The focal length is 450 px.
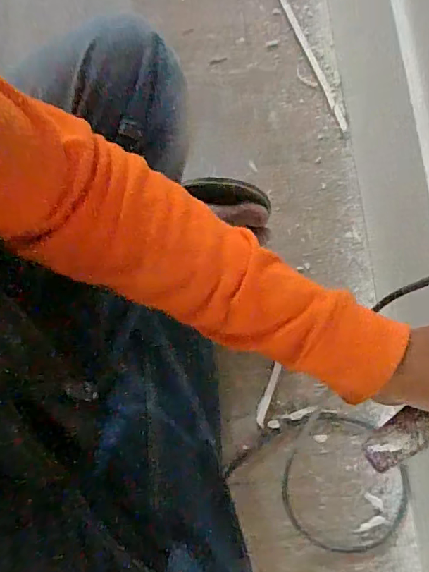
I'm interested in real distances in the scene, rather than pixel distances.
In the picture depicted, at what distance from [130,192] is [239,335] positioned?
12.0 centimetres

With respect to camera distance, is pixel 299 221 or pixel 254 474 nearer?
pixel 254 474

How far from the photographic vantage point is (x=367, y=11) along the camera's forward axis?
715mm

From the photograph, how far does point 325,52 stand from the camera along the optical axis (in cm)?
72.4

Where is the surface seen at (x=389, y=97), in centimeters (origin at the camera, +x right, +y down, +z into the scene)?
(26.6, -28.4, 68.6)

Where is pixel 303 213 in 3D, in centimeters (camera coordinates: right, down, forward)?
(12.7, -10.4, 64.9)

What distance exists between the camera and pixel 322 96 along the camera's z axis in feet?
2.295

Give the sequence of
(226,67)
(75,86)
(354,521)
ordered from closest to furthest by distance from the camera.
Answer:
(75,86) < (354,521) < (226,67)

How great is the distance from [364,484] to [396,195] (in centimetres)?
40.0

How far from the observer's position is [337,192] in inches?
25.94

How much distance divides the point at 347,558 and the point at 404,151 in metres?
0.558

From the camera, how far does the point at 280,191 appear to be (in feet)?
2.159

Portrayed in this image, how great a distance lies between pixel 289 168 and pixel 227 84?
6.64 inches

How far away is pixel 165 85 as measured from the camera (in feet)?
1.318

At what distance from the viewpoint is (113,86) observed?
1.295ft

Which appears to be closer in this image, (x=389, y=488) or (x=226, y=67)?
(x=389, y=488)

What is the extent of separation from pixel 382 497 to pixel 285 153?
488mm

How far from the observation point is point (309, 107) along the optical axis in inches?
27.35

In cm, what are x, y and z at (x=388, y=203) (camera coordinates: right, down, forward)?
(25.1, -11.9, 64.9)

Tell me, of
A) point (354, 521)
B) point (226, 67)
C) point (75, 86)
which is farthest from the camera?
point (226, 67)

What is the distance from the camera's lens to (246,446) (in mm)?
574

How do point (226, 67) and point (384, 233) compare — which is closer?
point (384, 233)

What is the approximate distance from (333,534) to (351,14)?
76.5 centimetres
